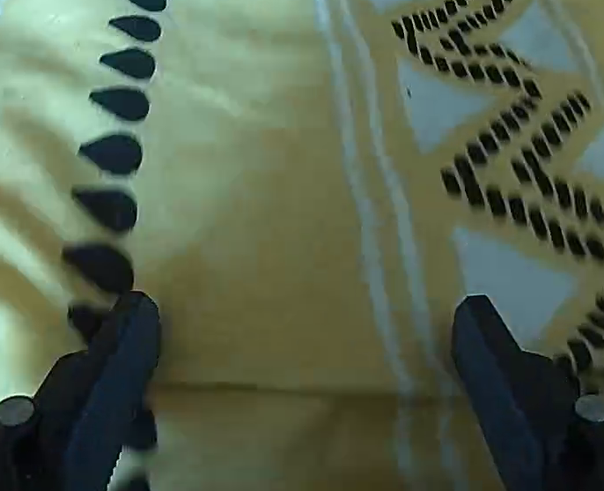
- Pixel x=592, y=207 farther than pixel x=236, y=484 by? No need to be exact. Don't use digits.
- Four centimetres
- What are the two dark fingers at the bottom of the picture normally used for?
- Gripping and picking up objects
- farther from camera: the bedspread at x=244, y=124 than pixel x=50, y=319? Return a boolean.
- True
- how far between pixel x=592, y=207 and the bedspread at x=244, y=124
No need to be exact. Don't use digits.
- Eleven centimetres
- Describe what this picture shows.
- Two dark gripper fingers are held open over a yellowish cloth printed with dark teardrops, pale lines, pale triangles and dark zigzags.
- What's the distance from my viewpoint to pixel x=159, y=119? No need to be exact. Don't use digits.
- Fifteen centimetres
